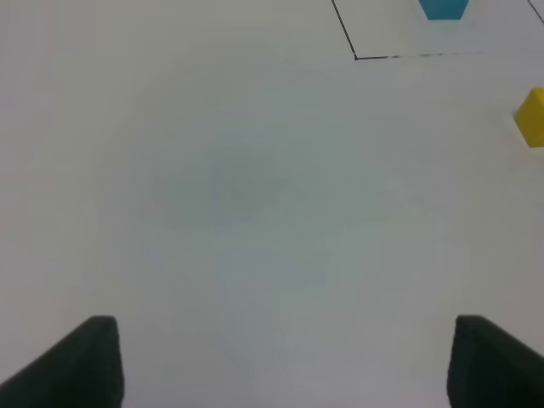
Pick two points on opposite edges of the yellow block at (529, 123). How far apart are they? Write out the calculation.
True size: about 4.6 cm
Opposite edges: (529, 94), (529, 145)
Apparent size = 145 - 94 = 51 px
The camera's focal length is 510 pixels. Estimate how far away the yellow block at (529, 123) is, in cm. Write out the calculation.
Distance from the camera = focal length * true size / apparent size = 510 * 4.6 / 51 = 46.0 cm
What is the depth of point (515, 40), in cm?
56.2
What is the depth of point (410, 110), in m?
0.491
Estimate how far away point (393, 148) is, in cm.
46.3
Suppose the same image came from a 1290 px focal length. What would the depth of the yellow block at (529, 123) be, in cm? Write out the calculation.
Distance from the camera = focal length * true size / apparent size = 1290 * 4.6 / 51 = 116.4 cm
